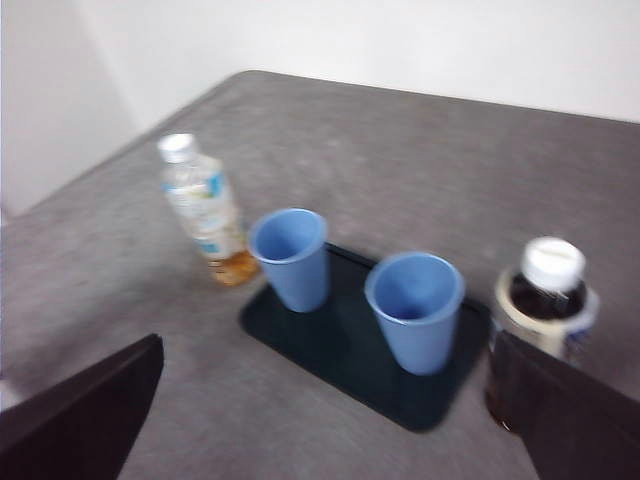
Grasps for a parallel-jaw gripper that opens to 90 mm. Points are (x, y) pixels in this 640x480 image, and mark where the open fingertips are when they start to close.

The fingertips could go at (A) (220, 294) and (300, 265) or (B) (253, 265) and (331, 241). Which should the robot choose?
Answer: B

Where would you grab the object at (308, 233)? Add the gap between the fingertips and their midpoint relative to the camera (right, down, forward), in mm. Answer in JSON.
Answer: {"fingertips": [[253, 265], [330, 237]], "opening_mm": 90, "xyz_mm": [-40, 14, 499]}

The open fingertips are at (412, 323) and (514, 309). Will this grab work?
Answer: No

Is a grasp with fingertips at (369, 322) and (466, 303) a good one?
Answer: Yes

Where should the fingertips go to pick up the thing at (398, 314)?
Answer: [[367, 308], [465, 303]]

